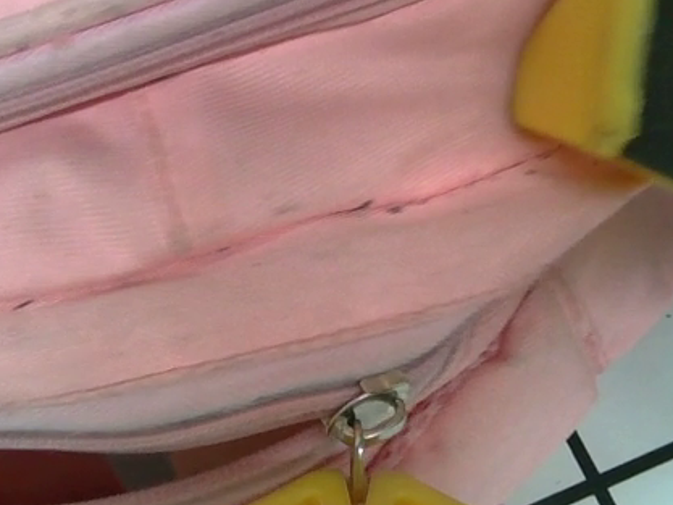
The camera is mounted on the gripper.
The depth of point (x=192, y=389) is 3in.
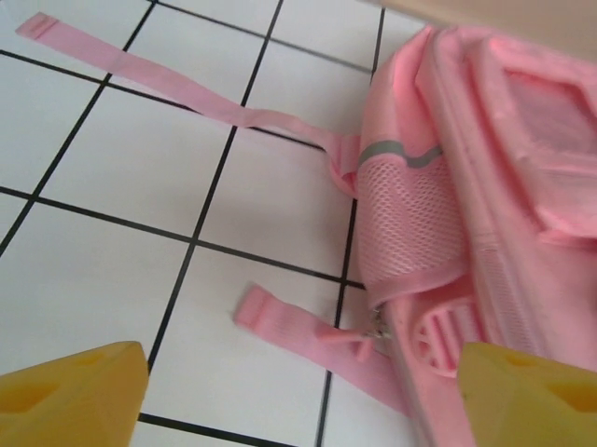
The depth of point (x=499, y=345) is 6in.
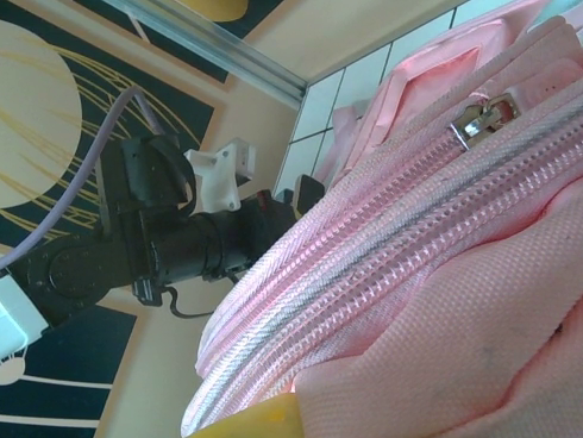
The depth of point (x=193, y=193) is 16in.
